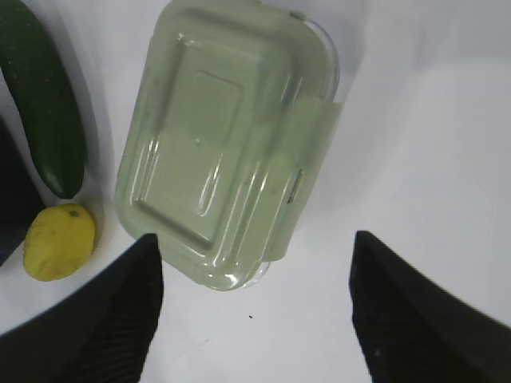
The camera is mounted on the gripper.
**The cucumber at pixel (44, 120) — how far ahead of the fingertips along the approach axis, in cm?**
18.3 cm

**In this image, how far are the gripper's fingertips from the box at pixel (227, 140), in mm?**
77 mm

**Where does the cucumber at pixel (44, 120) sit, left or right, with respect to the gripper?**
left

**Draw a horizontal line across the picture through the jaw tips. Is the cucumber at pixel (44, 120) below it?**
no

